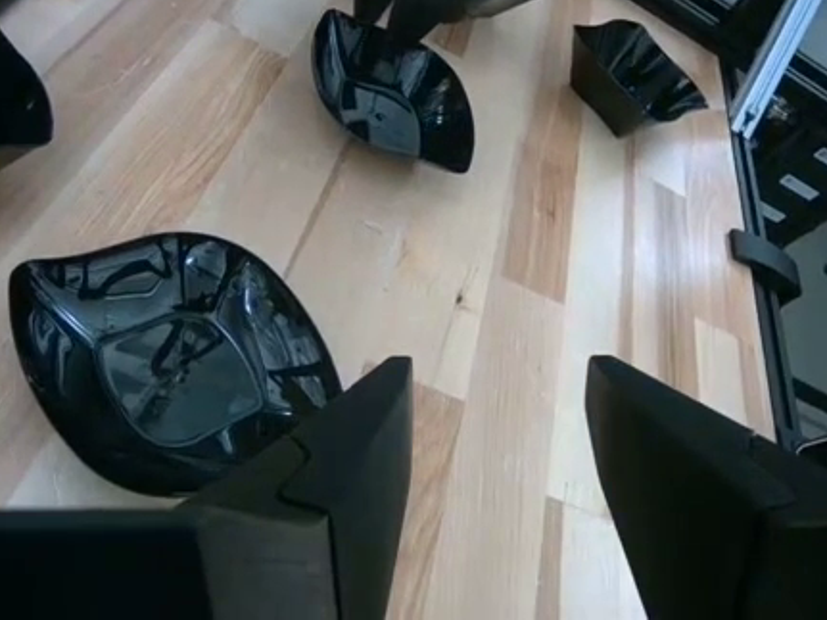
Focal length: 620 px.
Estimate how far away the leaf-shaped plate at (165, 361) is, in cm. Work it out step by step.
Real span ≈ 8.1 cm
Edges: (46, 416), (275, 272)
Apparent span = sqrt((275 - 46)^2 + (416 - 272)^2) = 271 px
Distance = focal length * real span / apparent span = 620 * 8.1 / 271 = 18.5 cm
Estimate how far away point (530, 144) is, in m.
0.38
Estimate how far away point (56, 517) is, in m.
0.04
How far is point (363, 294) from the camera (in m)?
0.27
